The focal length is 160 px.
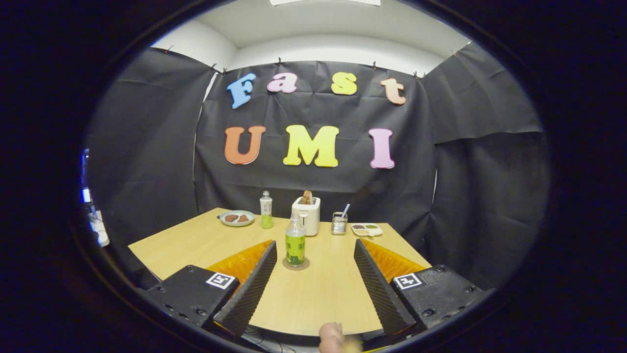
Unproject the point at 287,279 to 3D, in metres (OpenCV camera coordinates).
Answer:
(-0.090, 0.341, 0.373)

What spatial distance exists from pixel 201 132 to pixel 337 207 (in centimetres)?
123.1

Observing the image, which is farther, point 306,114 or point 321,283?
point 306,114

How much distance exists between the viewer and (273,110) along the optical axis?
0.97m

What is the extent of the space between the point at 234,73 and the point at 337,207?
1.58 metres

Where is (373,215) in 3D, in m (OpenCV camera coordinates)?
(0.361, 0.267, 0.971)

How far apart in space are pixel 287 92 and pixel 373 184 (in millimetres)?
940

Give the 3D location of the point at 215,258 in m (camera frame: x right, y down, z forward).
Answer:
(-0.359, 0.315, 0.397)

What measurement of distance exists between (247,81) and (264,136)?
0.63 meters

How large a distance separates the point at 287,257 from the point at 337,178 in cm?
63.4

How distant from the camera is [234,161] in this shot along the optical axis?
0.98 m

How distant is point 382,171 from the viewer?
947 millimetres

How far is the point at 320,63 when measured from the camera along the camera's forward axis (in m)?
0.94

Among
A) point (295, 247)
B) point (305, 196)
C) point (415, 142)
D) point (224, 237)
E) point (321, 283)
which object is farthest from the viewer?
point (415, 142)

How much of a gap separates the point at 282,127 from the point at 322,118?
269mm

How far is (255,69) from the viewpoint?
3.103 feet

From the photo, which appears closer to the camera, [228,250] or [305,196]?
[228,250]

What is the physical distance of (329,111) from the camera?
970mm

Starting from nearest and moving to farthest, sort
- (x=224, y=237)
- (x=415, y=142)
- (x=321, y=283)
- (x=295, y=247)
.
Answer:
1. (x=321, y=283)
2. (x=295, y=247)
3. (x=224, y=237)
4. (x=415, y=142)

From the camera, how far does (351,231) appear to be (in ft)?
2.58

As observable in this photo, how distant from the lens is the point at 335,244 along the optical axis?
0.63 m

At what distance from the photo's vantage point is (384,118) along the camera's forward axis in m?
0.94
